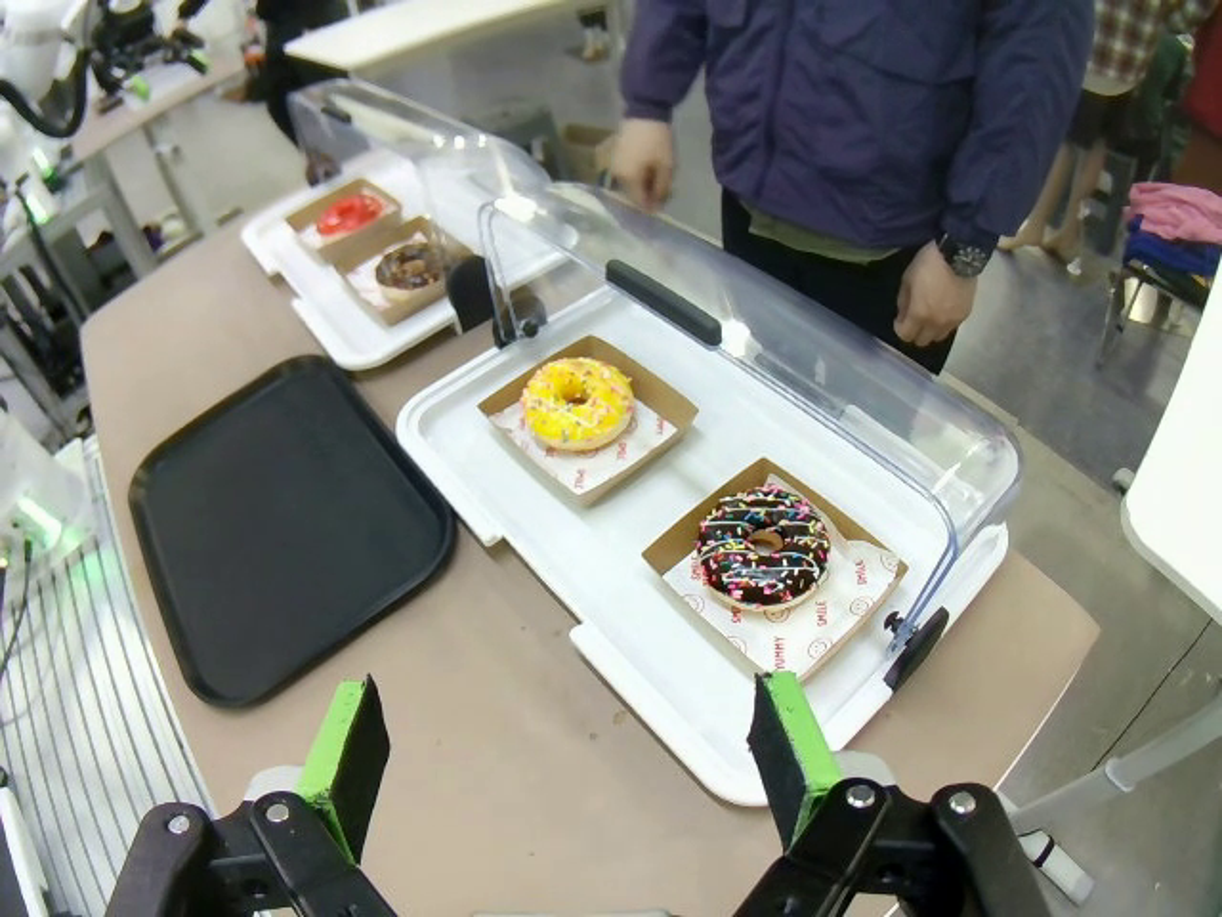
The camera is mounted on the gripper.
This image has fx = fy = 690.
Prompt: how wide is the yellow donut at 579,400, more than 6 cm? True or false?
Response: True.

Prompt: What would you say the width of the sprinkled donut at 766,516 is? Report lengths in cm. Digits only.
Response: 9.1

Prompt: What is the distance between the camera and the yellow donut at 579,400? Report lengths in cm. Digits only.
Response: 57.5

